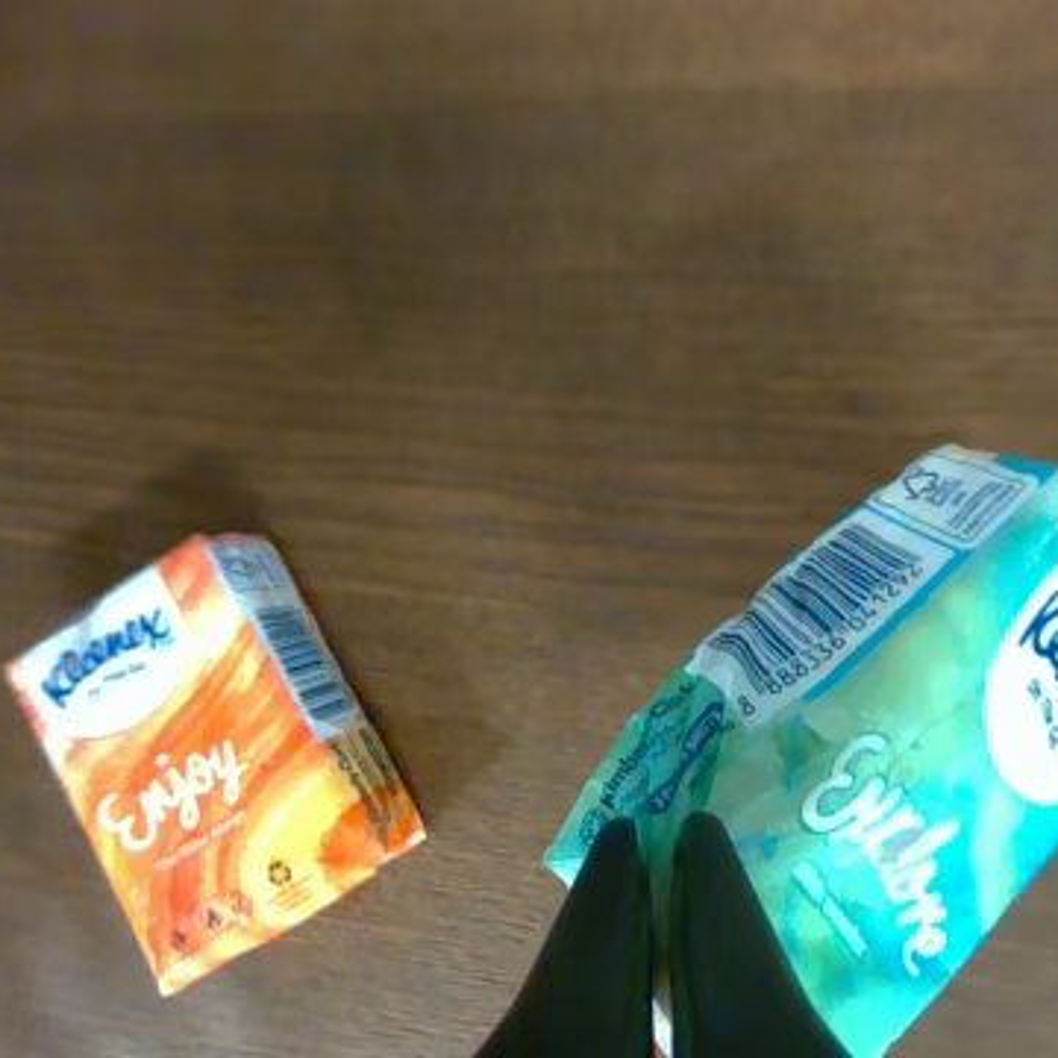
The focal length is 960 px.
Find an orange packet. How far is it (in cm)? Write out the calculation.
Pixel: (210, 739)
Opposite edges: (118, 588), (300, 920)
Size in pixels = √((300 − 118)² + (920 − 588)²) = 379 px
Actual size ≈ 7.4 cm
Depth = focal length × actual size ÷ size in pixels = 960 × 7.4 ÷ 379 = 18.7 cm
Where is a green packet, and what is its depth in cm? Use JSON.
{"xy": [889, 721], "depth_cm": 10.2}
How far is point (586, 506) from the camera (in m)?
0.192
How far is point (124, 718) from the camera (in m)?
0.184
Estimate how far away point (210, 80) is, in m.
0.213
